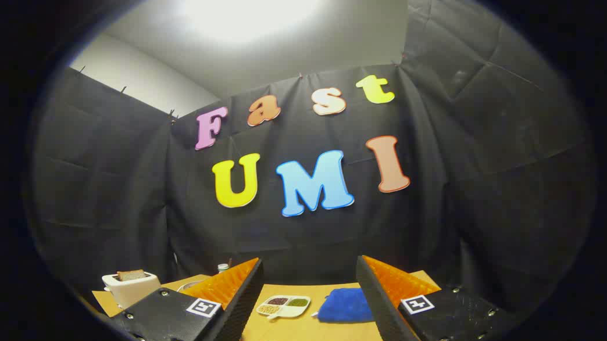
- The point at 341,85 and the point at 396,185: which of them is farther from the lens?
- The point at 341,85.
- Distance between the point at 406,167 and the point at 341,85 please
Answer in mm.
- About 700 mm.
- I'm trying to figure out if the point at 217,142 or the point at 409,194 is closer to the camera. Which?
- The point at 409,194.
